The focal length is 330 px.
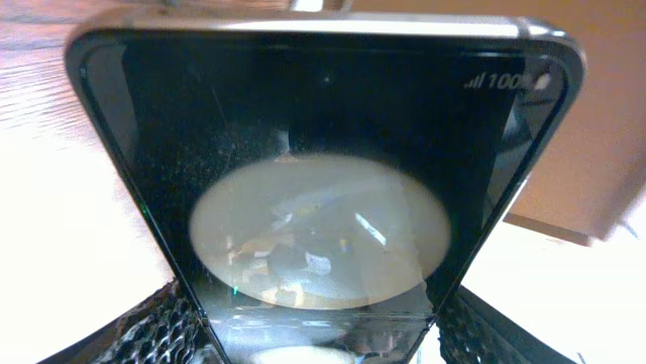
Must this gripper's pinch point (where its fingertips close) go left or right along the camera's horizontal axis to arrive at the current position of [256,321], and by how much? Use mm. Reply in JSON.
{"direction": "left", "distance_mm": 18}

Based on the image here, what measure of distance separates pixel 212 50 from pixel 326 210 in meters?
0.04

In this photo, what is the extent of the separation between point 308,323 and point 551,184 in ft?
3.03

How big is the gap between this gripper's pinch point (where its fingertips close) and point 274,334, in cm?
1.7

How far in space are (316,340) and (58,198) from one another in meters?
0.15

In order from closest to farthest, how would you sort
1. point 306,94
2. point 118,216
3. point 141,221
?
point 306,94 < point 118,216 < point 141,221

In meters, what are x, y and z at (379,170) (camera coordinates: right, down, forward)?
(0.010, -0.002, 0.059)

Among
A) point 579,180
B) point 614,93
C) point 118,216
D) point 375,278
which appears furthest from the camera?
point 579,180

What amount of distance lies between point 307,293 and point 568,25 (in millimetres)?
828

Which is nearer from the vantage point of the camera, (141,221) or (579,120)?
(141,221)

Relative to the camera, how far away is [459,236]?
0.07 meters

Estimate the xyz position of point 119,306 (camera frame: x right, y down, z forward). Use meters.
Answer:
(-0.144, 0.087, 0.229)

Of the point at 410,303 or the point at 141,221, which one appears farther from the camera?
the point at 141,221

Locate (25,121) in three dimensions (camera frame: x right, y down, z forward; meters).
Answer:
(-0.128, -0.026, 0.140)

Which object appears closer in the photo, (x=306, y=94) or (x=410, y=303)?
(x=306, y=94)

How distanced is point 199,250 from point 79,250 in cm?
15.9

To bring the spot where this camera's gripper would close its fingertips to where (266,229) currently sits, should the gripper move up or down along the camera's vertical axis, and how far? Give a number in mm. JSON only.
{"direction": "up", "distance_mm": 24}

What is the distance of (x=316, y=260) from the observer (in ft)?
0.24

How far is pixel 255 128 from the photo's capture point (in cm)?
5.3

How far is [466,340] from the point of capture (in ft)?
0.27

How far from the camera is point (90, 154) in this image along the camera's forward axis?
0.17 meters

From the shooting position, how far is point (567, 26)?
0.65m

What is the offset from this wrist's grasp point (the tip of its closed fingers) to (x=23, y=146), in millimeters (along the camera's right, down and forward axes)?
(-130, -50, 47)

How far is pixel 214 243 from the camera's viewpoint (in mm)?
71

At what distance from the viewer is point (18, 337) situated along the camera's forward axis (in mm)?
162

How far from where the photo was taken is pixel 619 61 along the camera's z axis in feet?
2.14

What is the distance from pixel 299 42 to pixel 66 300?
0.22 meters
